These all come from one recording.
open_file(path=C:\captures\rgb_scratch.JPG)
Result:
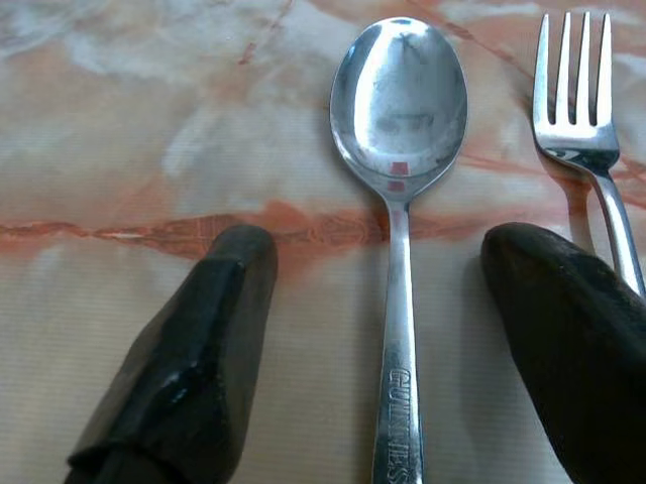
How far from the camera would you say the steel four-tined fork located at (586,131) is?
12.4 centimeters.
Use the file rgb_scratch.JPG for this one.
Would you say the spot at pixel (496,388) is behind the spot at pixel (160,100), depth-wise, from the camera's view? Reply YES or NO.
NO.
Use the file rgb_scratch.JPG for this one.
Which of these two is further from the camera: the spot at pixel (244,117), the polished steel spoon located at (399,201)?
The spot at pixel (244,117).
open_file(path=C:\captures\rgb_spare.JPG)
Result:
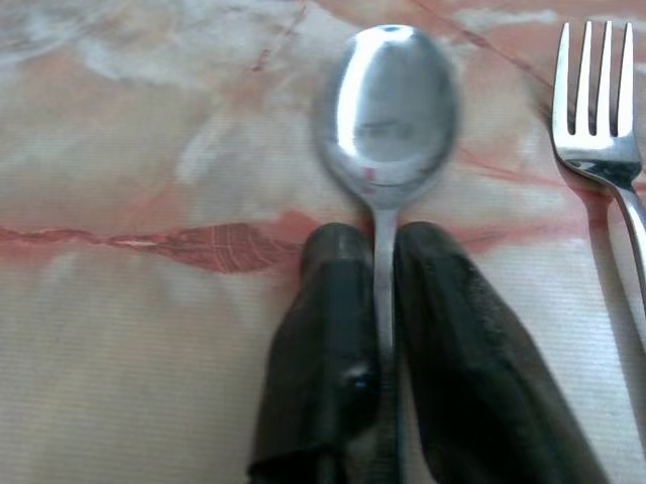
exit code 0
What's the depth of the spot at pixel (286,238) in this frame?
11.4 centimeters.
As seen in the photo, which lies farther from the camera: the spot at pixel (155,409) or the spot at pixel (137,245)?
The spot at pixel (137,245).
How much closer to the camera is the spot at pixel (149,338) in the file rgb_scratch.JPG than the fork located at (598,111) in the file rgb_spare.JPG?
6.6 centimeters.
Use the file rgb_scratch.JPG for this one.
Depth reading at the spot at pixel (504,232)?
9.3 centimeters.
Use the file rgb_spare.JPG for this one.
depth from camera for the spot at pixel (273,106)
14.0 centimeters.
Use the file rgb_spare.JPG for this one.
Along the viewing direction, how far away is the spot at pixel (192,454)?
8.9 centimeters.
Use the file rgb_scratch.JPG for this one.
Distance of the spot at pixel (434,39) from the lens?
12.6 centimeters.
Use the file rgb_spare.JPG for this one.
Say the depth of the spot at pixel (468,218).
11.3 centimeters.
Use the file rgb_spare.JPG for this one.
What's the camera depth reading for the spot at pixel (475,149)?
12.4 centimeters.
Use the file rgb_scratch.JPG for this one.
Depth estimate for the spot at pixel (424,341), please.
9.7 centimeters.
